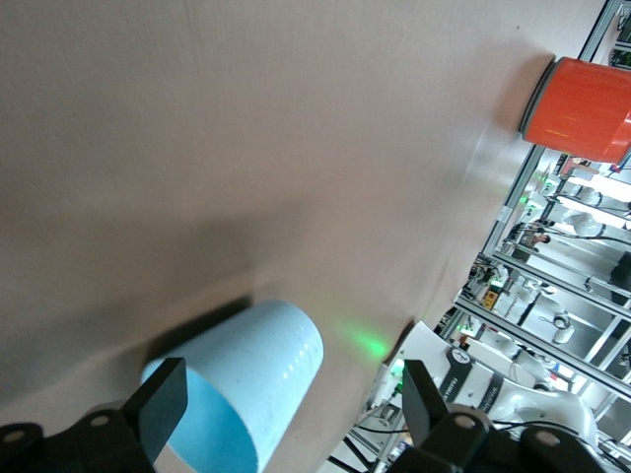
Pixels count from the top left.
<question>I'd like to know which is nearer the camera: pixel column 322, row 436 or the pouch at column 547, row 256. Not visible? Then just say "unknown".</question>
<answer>unknown</answer>
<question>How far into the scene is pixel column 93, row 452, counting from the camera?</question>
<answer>approx. 9.4 centimetres</answer>
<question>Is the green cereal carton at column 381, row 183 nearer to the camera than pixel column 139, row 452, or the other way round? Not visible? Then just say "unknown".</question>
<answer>unknown</answer>
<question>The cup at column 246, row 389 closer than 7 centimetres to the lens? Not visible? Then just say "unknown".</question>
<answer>nope</answer>
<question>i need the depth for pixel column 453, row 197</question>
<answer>approx. 62.6 centimetres</answer>
